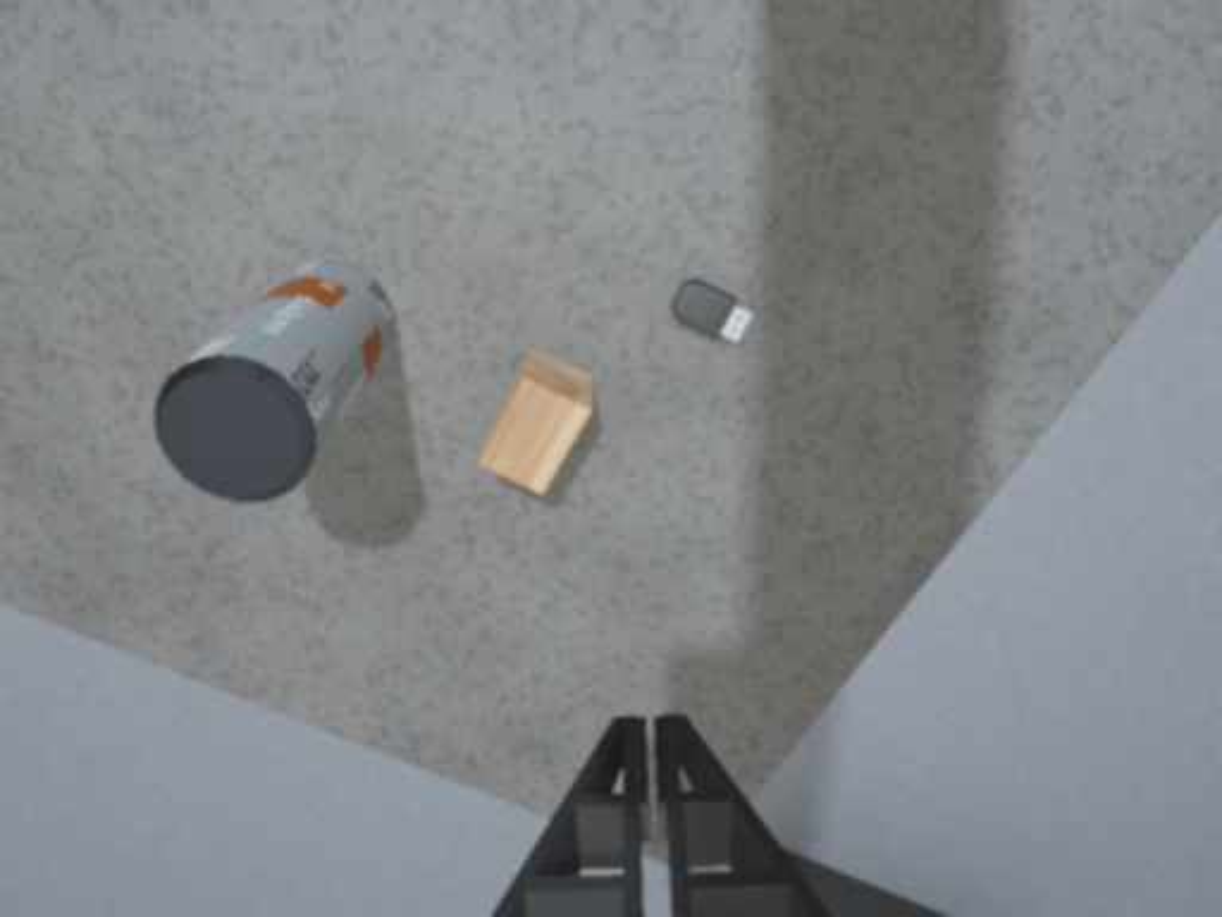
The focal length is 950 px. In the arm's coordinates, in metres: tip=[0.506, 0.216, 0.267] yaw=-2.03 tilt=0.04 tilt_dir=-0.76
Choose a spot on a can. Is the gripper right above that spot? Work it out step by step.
Can: pixel (275, 383)
Where the gripper would land: (623, 270)
Error right in the picture: about -0.113 m
Error up in the picture: about 0.002 m
Picture right, in the arm's axes = (cos(yaw), sin(yaw)) = (cos(-2.03), sin(-2.03)) = (-0.443, -0.896)
Picture up, in the arm's axes = (-sin(yaw), cos(yaw)) = (0.896, -0.443)
Move = error right * picture right + error up * picture up = -0.113 * (-0.443, -0.896) + 0.002 * (0.896, -0.443) = (0.052, 0.100) m
Goal = tip + move = (0.506, 0.216) + (0.052, 0.100) = (0.558, 0.316) m
Distance to move = sqrt(0.052^2 + 0.100^2) = 0.113 m
Lined up (within 0.02 m)? 0.113 >= 0.02, so no
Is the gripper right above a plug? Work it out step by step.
Plug: pixel (710, 309)
Where the gripper would land: (623, 270)
Error right in the picture: about 0.038 m
Error up in the picture: about -0.016 m
Picture right, in the arm's axes = (cos(yaw), sin(yaw)) = (cos(-2.03), sin(-2.03)) = (-0.443, -0.896)
Picture up, in the arm's axes = (-sin(yaw), cos(yaw)) = (0.896, -0.443)
Move = error right * picture right + error up * picture up = 0.038 * (-0.443, -0.896) + (-0.016) * (0.896, -0.443) = (-0.031, -0.027) m
Goal = tip + move = (0.506, 0.216) + (-0.031, -0.027) = (0.475, 0.189) m
Distance to move = sqrt((-0.031)^2 + (-0.027)^2) = 0.041 m
Lined up (within 0.02 m)? 0.041 >= 0.02, so no
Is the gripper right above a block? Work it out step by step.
Block: pixel (538, 421)
Where the gripper would land: (623, 270)
Error right in the picture: about -0.039 m
Error up in the picture: about -0.052 m
Picture right, in the arm's axes = (cos(yaw), sin(yaw)) = (cos(-2.03), sin(-2.03)) = (-0.443, -0.896)
Picture up, in the arm's axes = (-sin(yaw), cos(yaw)) = (0.896, -0.443)
Move = error right * picture right + error up * picture up = -0.039 * (-0.443, -0.896) + (-0.052) * (0.896, -0.443) = (-0.029, 0.058) m
Goal = tip + move = (0.506, 0.216) + (-0.029, 0.058) = (0.477, 0.274) m
Distance to move = sqrt((-0.029)^2 + 0.058^2) = 0.065 m
Lined up (within 0.02 m)? 0.065 >= 0.02, so no
